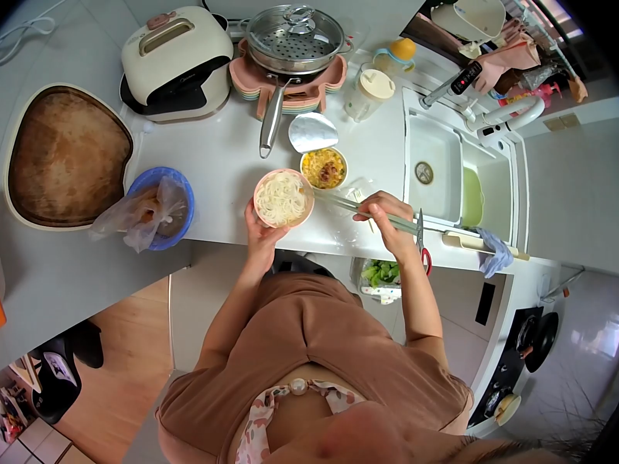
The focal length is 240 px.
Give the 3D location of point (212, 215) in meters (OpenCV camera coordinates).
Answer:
(-0.222, -0.040, 0.515)

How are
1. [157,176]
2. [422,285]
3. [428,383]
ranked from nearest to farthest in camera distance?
[428,383] → [422,285] → [157,176]

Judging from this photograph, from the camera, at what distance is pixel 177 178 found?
446mm

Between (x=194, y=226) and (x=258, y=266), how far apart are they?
0.184 meters

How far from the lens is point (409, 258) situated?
36.0 cm

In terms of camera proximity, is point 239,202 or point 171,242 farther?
point 239,202

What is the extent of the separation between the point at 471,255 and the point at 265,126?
69.9 centimetres

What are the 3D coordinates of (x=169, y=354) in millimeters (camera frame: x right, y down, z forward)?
(-874, 766, 1165)

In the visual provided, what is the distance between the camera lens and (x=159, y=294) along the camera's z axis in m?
1.186

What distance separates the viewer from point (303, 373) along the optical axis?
0.801ft

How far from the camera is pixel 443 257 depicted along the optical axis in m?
0.626

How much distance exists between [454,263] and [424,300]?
0.368 m

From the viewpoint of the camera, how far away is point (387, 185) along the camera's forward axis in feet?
6.412

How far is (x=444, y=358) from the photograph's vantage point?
12.92 inches

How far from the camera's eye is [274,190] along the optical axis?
17.07 inches

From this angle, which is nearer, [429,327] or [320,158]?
[429,327]

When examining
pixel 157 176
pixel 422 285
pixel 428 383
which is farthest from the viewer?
pixel 157 176

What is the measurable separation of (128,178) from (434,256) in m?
0.856

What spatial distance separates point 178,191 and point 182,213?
0.167 ft

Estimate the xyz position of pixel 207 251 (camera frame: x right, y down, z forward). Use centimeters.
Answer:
(-59.4, 11.1, 129.4)

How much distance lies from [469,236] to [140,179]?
0.929m

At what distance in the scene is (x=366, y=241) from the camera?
1.965 ft

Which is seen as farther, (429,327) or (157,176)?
(157,176)
